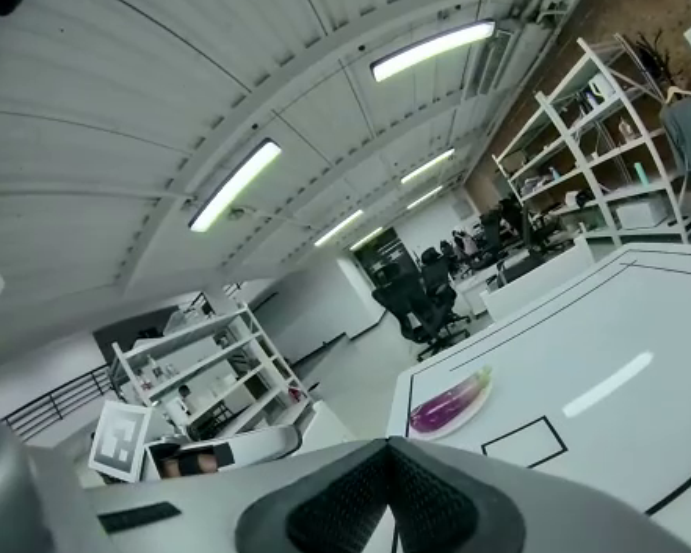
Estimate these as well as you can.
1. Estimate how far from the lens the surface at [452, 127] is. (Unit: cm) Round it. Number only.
409
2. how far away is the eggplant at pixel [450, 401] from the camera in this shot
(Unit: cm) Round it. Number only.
32
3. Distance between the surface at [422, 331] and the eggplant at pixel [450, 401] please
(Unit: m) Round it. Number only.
1.92
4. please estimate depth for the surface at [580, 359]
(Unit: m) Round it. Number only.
0.24
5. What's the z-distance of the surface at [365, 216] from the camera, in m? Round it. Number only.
5.61
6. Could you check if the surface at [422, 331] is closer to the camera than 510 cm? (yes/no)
yes
